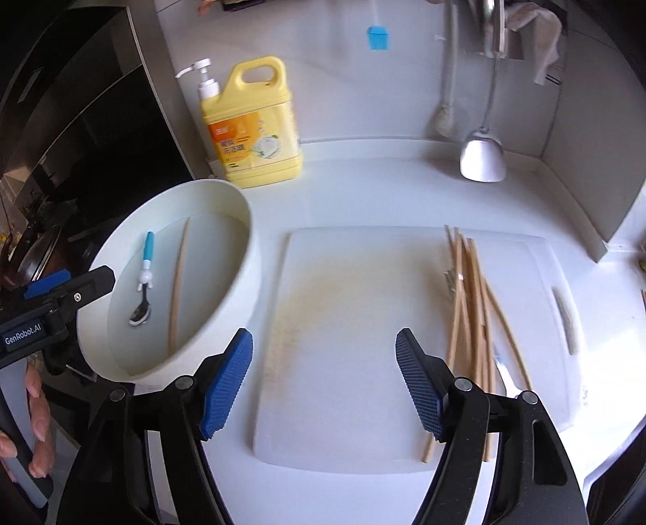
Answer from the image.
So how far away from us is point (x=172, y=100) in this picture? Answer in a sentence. The distance between the lens and point (x=172, y=100) is 28.1cm.
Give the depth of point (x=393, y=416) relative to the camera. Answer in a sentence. The camera is separated from point (x=393, y=416) by 18.3cm.
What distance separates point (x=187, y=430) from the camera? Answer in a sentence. From the lens, point (x=187, y=430) is about 5.2cm away.
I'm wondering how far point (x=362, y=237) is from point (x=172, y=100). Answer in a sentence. Point (x=172, y=100) and point (x=362, y=237) are 39.4cm apart.
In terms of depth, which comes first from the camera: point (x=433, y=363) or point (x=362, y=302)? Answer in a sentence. Looking at point (x=433, y=363) and point (x=362, y=302), the camera sits closer to point (x=433, y=363).
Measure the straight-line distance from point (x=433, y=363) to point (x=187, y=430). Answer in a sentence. From point (x=433, y=363) to point (x=187, y=430) it is 8.6cm.
